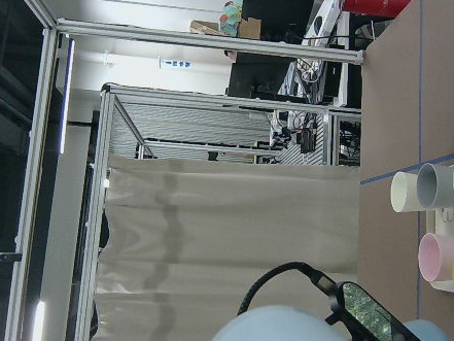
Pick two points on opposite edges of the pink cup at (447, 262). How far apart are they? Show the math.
Real size ≈ 6.6 cm
Edges: (444, 280), (452, 237)
Apparent size = sqrt((452 - 444)^2 + (280 - 237)^2) = 44 px
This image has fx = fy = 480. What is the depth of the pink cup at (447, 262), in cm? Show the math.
Distance = focal length * real size / apparent size = 480 * 6.6 / 44 = 72.0 cm
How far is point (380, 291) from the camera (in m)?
1.179
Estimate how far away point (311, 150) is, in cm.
220.3
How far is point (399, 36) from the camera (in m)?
1.181
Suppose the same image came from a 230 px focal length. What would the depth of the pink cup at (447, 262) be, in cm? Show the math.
Distance = focal length * real size / apparent size = 230 * 6.6 / 44 = 34.5 cm
